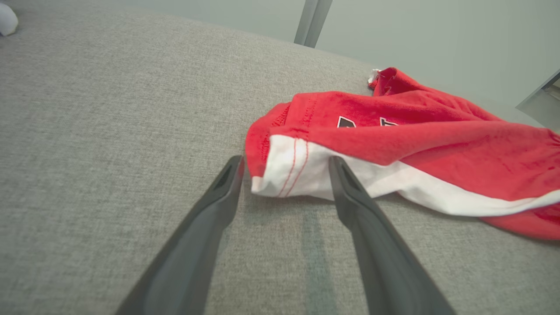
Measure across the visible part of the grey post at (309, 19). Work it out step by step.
Real span ~ 6.8 cm
Endpoints: (300, 17), (323, 24)
Apparent span = sqrt((323 - 300)**2 + (24 - 17)**2) = 24 px
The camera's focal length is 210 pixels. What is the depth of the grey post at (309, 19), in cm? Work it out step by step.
Depth = focal length * real span / apparent span = 210 * 6.8 / 24 = 59.5 cm
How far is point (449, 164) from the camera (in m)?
0.159
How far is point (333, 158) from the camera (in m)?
0.101
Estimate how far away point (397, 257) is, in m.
0.061
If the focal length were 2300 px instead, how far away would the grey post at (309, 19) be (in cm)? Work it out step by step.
Depth = focal length * real span / apparent span = 2300 * 6.8 / 24 = 651.7 cm
